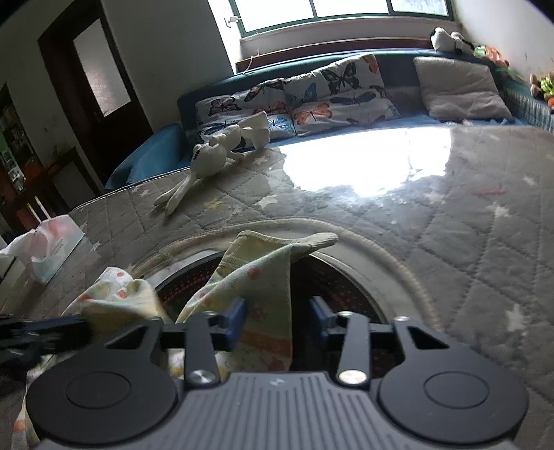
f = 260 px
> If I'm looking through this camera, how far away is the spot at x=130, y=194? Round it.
0.4 m
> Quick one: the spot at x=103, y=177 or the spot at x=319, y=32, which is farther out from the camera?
The spot at x=103, y=177
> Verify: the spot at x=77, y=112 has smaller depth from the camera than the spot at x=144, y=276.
Nope
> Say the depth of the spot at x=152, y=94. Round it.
1.6 m
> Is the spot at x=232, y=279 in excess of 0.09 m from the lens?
Yep
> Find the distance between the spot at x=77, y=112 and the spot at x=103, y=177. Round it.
0.8 m
